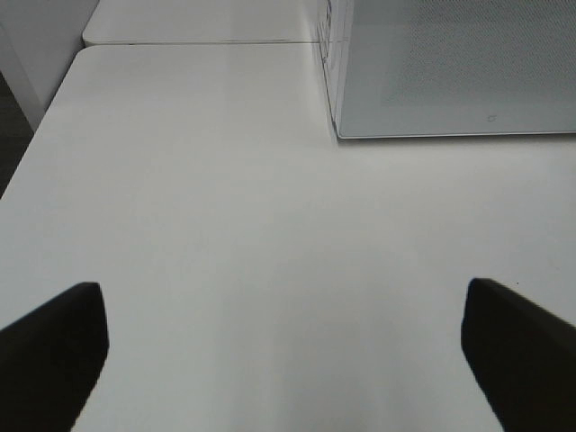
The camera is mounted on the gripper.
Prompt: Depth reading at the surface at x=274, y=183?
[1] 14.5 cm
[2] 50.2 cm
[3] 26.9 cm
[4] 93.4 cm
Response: 2

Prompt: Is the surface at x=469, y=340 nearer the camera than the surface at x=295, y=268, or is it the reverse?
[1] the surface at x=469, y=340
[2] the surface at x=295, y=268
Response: 1

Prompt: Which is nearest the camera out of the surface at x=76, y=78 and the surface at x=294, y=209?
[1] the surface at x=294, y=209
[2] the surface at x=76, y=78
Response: 1

